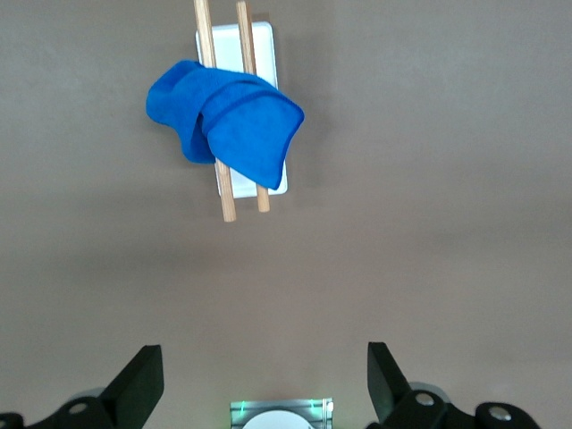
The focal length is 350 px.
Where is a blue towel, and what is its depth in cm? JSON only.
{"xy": [229, 116], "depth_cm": 37.3}
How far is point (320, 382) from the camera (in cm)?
64.2
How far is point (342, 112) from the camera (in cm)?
51.2
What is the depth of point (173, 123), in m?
0.39
